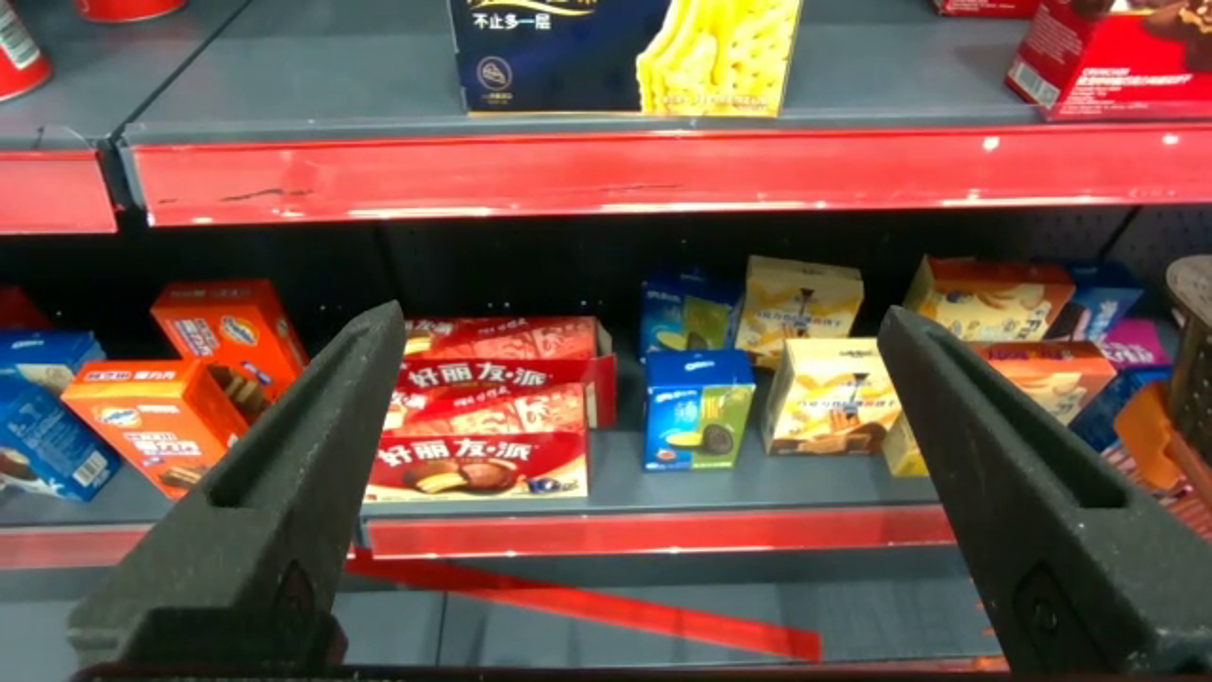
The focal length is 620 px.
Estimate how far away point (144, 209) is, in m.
0.33
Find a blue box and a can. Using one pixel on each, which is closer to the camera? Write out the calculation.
Blue box: pixel (701, 379), depth ≈ 56.9 cm
Can: pixel (23, 82), depth ≈ 34.1 cm
Depths: 34.1 < 56.9
Closer: can
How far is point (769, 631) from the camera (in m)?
0.90
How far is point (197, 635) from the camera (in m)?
0.06
